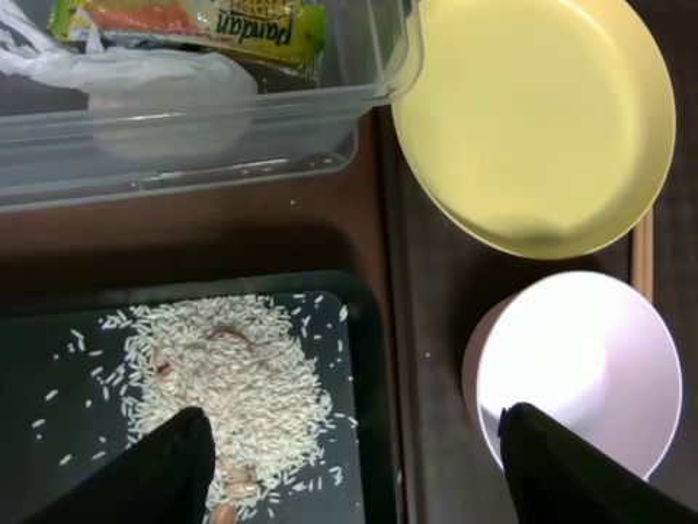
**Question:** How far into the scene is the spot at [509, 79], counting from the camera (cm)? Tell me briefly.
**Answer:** From where the picture was taken, the spot at [509, 79] is about 29.5 cm away.

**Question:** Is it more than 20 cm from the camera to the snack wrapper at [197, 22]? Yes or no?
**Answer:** yes

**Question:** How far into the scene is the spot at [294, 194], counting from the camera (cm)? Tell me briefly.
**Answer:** The depth of the spot at [294, 194] is 26.8 cm.

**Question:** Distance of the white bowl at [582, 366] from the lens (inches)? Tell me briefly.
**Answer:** The camera sees the white bowl at [582, 366] at a depth of 11.4 in.

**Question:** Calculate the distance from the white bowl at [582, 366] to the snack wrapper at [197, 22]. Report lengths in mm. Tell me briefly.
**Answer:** distance from the white bowl at [582, 366] to the snack wrapper at [197, 22] is roughly 298 mm

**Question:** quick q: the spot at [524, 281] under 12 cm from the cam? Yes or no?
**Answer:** no

